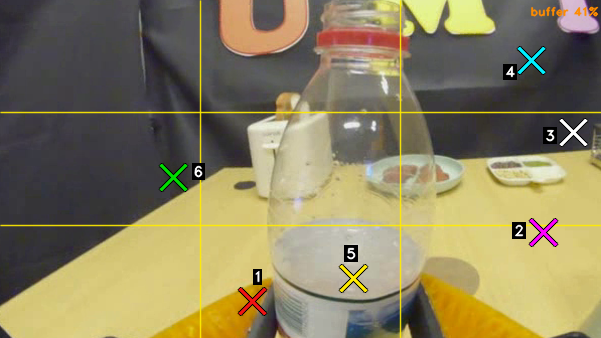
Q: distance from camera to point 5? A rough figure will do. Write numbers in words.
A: ninety-nine millimetres
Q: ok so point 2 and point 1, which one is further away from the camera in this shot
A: point 2
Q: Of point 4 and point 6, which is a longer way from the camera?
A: point 6
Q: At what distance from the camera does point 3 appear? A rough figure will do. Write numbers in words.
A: seven hundred thirteen millimetres
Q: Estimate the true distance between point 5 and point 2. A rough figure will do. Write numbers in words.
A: three hundred eighty-one millimetres
